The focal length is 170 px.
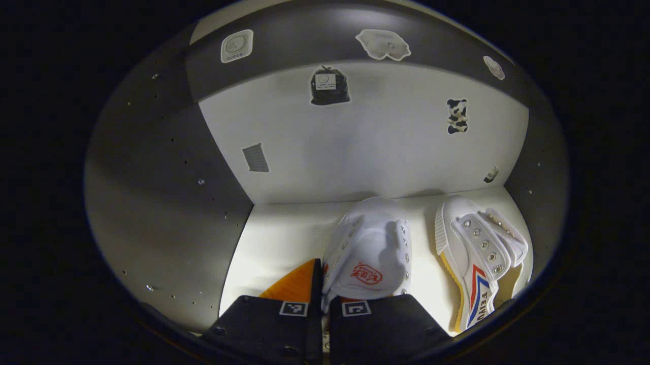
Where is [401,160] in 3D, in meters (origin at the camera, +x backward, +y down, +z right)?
(-0.176, -0.031, 0.091)

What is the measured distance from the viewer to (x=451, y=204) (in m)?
0.167

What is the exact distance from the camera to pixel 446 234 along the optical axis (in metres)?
0.144

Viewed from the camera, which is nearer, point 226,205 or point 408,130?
point 408,130

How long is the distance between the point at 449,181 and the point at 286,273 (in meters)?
0.265

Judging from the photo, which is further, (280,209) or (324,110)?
(280,209)

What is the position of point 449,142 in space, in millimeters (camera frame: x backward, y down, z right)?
(-147, -56, 148)

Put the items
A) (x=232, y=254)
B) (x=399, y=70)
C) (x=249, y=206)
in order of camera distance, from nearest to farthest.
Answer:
(x=399, y=70)
(x=232, y=254)
(x=249, y=206)

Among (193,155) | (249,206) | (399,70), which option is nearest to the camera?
(399,70)

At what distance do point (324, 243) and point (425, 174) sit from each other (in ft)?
0.551

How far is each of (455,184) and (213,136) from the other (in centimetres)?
35.1

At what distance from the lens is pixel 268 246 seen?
0.198 m

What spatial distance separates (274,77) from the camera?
0.379ft

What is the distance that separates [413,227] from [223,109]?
0.291 m

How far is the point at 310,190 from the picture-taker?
0.227 metres

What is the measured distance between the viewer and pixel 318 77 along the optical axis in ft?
0.382

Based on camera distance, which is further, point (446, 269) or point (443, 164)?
point (443, 164)

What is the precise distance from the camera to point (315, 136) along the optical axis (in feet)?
0.538

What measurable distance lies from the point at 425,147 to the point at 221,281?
302 millimetres

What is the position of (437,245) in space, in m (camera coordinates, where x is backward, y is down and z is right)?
(-0.155, 0.089, 0.142)

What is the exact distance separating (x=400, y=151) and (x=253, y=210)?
0.233 m

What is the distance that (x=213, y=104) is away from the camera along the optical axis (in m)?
0.130

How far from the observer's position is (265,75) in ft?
0.373
